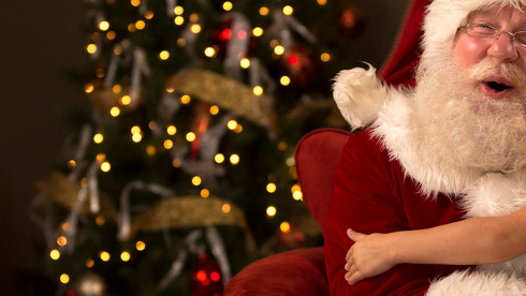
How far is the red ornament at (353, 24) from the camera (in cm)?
367.6
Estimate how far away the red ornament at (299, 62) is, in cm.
343.9
